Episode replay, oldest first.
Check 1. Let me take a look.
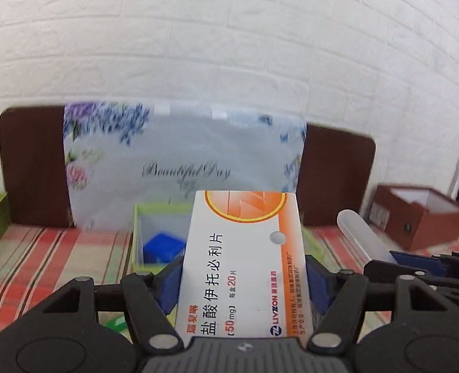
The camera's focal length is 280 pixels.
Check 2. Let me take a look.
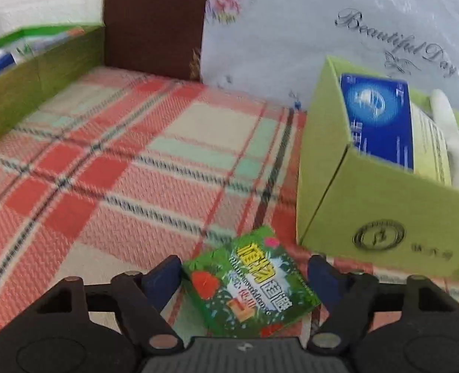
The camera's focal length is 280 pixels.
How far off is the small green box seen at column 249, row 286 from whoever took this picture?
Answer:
0.139 m or so.
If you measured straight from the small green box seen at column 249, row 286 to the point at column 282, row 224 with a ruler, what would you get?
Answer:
0.067 m or so.
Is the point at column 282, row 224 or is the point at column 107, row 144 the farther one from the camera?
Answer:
Farther: the point at column 107, row 144
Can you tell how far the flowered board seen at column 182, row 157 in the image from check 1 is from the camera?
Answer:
Approximately 0.511 m.
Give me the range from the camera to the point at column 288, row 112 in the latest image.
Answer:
Roughly 0.320 m.
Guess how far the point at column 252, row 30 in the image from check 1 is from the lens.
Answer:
0.467 m or so.
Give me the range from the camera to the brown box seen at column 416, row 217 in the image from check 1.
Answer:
Estimated at 0.526 m.
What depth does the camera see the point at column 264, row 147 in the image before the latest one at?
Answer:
Its depth is about 0.541 m.
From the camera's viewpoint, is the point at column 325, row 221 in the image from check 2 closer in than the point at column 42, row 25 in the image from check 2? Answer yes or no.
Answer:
yes
